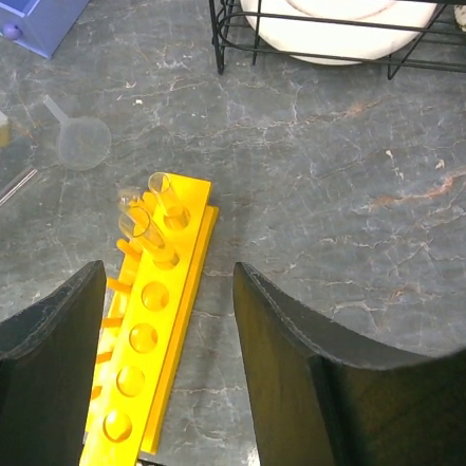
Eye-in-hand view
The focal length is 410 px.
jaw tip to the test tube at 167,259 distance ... 0.17 m
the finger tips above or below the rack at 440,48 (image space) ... below
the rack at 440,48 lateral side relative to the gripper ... right
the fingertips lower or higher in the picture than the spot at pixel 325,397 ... higher
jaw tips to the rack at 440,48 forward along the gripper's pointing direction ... 0.33 m
